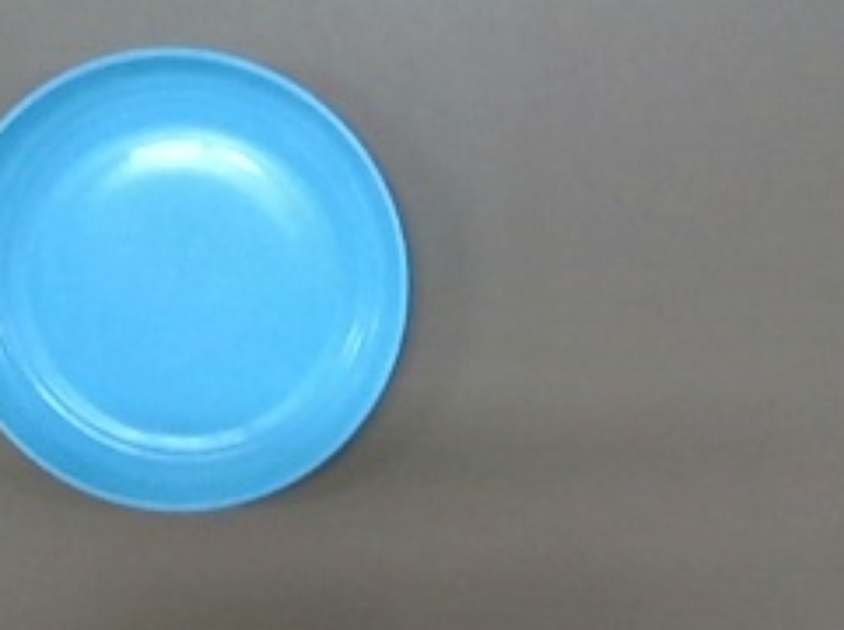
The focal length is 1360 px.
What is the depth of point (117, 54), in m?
0.561
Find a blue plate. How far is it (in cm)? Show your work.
Position in the image: (169, 253)
Edges: (176, 50), (176, 509)
Span in pixels = 509 - 50 = 459 px
Actual span: about 19.7 cm
Distance from the camera = focal length * actual span / span in pixels = 1360 * 19.7 / 459 = 58.4 cm
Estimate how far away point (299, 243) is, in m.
0.592
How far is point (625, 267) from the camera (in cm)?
60.6
